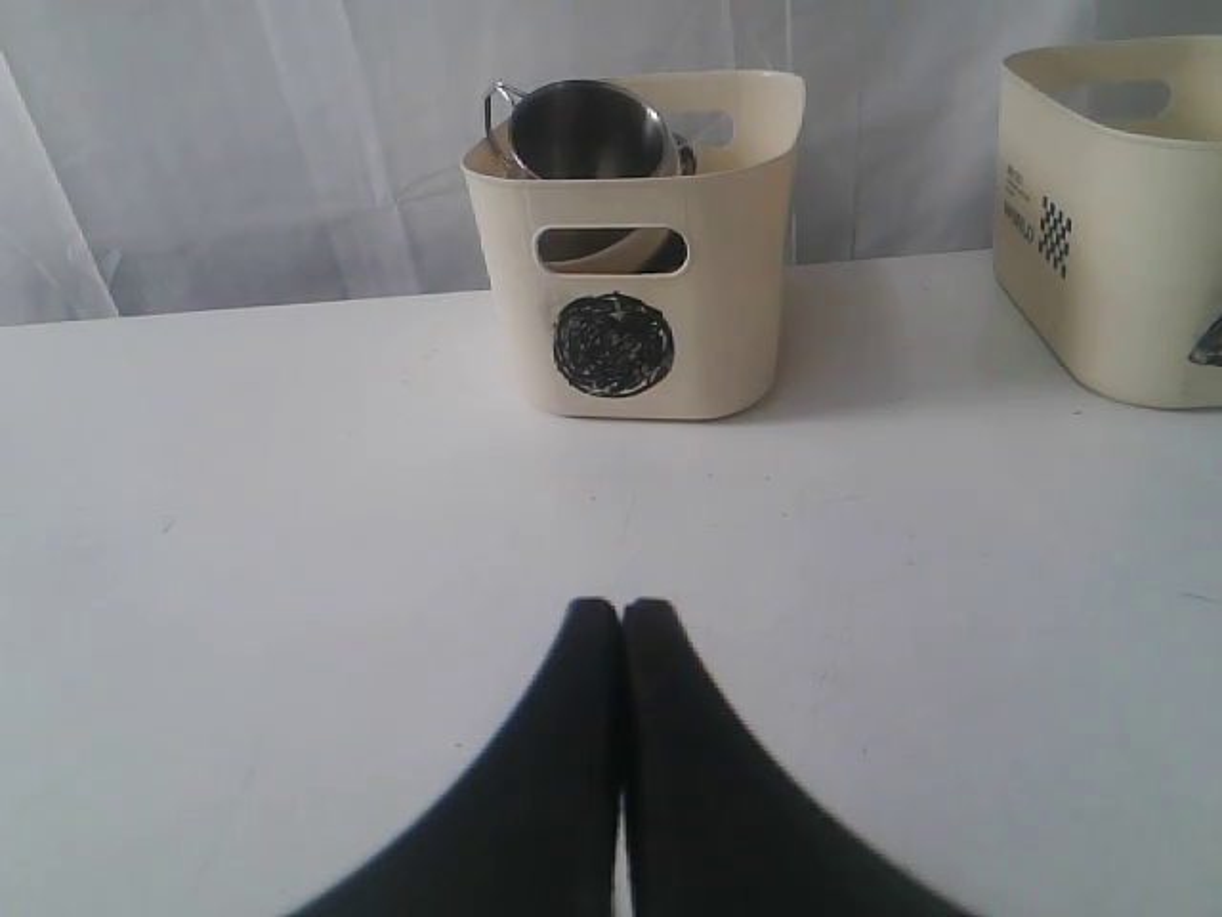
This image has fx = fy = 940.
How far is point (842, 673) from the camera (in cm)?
35.6
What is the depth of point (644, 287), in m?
0.476
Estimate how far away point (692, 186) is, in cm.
43.7
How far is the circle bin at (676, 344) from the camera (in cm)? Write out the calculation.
Actual size ≈ 15.6 cm
Opposite edges: (481, 239), (783, 247)
Size in pixels = sqrt((783 - 481)^2 + (247 - 239)^2) = 302 px
Distance from the camera = focal length * actual size / size in pixels = 940 * 15.6 / 302 = 48.6 cm
